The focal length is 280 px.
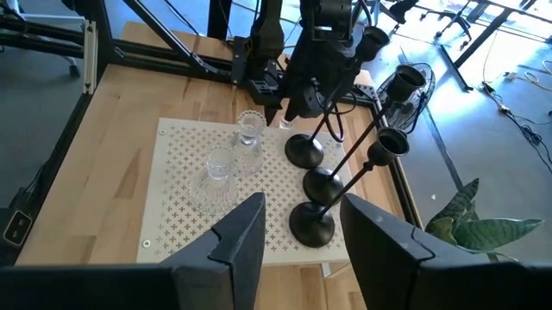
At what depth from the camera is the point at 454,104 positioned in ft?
8.95

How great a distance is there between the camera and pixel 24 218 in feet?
1.39

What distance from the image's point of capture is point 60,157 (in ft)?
1.70

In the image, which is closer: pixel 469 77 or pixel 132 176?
pixel 132 176

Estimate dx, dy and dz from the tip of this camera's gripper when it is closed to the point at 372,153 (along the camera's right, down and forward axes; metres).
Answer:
(0.074, -0.020, 0.151)

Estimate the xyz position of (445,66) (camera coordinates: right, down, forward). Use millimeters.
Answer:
(1856, -1002, 3132)

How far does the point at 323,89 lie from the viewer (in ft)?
1.53

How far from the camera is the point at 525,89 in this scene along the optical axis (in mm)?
3290

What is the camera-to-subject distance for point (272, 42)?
64.8 centimetres

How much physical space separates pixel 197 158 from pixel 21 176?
134.0 cm

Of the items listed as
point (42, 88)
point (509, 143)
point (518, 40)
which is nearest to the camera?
point (42, 88)

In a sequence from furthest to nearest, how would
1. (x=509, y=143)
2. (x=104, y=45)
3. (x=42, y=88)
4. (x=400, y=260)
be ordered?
(x=509, y=143) → (x=42, y=88) → (x=104, y=45) → (x=400, y=260)

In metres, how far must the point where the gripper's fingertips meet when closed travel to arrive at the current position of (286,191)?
0.32

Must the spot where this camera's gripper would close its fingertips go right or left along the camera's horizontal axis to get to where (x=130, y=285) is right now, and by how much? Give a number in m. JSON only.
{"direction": "left", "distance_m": 0.029}

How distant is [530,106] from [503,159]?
1226 millimetres

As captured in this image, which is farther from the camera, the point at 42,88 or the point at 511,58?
the point at 511,58

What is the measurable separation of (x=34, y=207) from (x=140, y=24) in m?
0.56

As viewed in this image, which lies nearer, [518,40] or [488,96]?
[488,96]

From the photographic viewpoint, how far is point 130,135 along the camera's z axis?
22.90 inches

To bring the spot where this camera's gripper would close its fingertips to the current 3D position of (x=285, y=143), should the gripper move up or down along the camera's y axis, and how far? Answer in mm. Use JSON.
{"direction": "up", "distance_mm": 39}

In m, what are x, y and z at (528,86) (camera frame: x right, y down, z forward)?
(2.986, -0.832, 3.345)

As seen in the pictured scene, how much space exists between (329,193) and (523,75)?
444.4 centimetres

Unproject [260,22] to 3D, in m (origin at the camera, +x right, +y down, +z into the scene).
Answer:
(-0.046, -0.300, 0.628)

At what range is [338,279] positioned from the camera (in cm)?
53.4

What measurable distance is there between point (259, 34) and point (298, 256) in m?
0.49

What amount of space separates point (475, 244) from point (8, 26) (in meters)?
1.04

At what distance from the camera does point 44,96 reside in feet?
4.92
